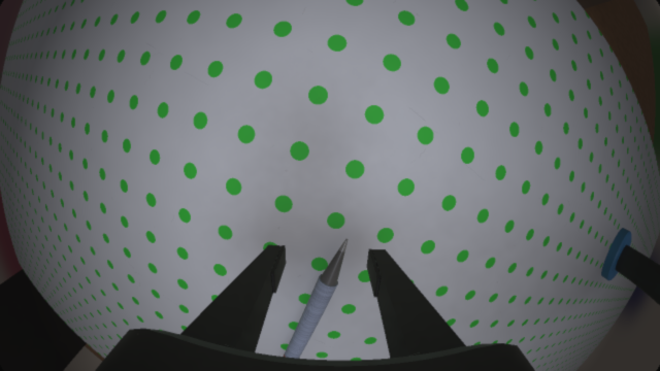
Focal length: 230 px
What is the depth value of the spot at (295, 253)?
Approx. 5.7 inches.
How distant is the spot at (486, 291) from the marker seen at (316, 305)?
Approx. 5.9 inches.
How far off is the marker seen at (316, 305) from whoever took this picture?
Approx. 5.5 inches.
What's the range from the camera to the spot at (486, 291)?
Approx. 6.2 inches.
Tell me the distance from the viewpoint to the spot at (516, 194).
Approx. 5.4 inches.
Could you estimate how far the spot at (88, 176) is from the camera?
Approx. 5.2 inches.
